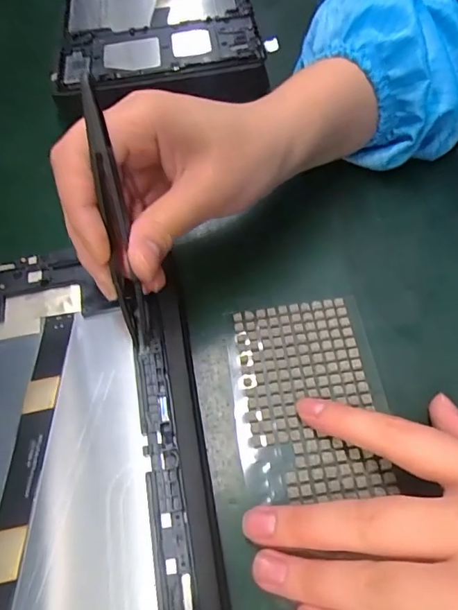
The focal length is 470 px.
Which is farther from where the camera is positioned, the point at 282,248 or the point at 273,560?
the point at 282,248

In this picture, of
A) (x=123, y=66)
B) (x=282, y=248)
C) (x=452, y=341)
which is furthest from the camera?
(x=123, y=66)

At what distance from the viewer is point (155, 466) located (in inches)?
7.31

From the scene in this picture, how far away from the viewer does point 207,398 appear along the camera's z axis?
225 millimetres

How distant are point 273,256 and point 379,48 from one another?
0.122 metres

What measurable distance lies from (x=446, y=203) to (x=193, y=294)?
16.2cm

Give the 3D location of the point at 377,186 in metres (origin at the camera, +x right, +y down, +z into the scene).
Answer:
(0.091, -0.072, 0.286)

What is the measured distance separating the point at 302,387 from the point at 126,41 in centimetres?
30.5

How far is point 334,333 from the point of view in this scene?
23.6 cm

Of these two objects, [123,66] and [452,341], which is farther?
[123,66]

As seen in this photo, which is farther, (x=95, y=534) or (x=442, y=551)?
(x=95, y=534)

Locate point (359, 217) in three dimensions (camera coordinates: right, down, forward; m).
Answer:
(0.077, -0.052, 0.274)

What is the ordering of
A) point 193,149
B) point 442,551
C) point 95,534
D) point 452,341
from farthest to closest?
point 452,341, point 193,149, point 95,534, point 442,551

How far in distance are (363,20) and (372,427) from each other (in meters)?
0.213

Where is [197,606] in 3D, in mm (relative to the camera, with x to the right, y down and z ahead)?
(-11, 104, 161)

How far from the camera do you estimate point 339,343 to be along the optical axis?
0.762 feet

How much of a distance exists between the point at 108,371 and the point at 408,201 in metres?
0.200

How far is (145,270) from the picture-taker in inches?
7.29

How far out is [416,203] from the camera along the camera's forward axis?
11.05 inches

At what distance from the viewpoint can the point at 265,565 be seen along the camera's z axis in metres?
0.181

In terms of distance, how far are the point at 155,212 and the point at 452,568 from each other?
0.544ft

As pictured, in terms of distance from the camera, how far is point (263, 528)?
186 millimetres

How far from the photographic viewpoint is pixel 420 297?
24.8cm
